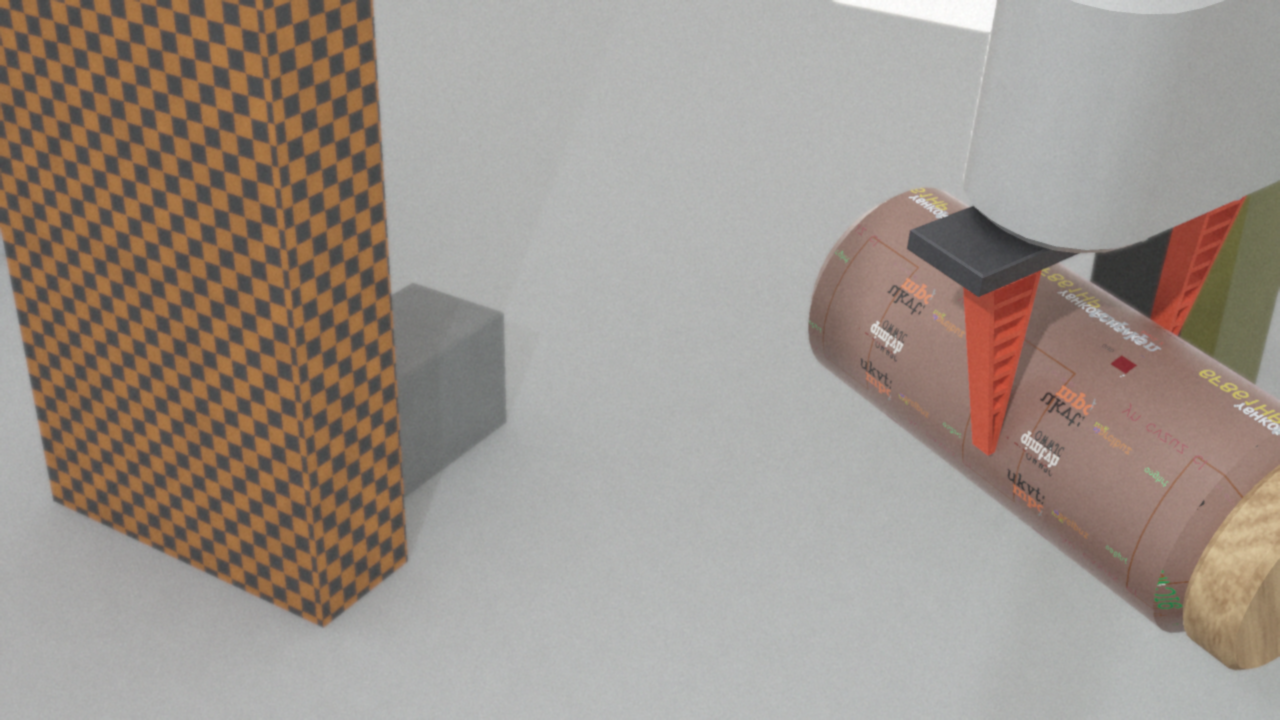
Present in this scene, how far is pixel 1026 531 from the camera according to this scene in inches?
92.26

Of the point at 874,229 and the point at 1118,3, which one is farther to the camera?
the point at 874,229

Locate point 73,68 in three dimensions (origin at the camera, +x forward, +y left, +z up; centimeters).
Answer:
(190.9, 67.4, 34.7)

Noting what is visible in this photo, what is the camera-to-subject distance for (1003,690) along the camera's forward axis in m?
2.042

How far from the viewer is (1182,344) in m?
0.404

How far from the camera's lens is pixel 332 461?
6.650 ft

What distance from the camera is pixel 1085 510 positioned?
39.0 cm

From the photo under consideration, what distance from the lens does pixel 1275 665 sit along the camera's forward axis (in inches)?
82.52

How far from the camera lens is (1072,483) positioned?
392 millimetres

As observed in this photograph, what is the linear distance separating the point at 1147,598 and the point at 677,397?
226.6 cm

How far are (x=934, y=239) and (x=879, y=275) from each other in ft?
0.258

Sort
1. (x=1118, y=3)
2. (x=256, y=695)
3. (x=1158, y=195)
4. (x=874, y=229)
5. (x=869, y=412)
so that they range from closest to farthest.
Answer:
(x=1118, y=3), (x=1158, y=195), (x=874, y=229), (x=256, y=695), (x=869, y=412)

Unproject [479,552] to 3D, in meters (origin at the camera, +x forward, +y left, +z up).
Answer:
(2.270, 0.227, -0.272)

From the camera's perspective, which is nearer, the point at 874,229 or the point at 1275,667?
the point at 874,229

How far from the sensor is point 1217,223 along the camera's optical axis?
0.417m

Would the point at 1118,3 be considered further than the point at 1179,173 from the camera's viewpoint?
No

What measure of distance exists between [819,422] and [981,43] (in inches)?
79.12

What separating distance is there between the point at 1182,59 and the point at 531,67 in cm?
376.9

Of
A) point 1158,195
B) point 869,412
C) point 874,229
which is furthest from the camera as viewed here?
point 869,412

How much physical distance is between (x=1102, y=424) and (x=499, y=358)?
2129 mm

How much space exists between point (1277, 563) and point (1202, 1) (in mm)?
127

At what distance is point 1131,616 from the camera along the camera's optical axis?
2178mm

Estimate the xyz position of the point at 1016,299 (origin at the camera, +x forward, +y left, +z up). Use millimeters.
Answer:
(376, -88, 14)
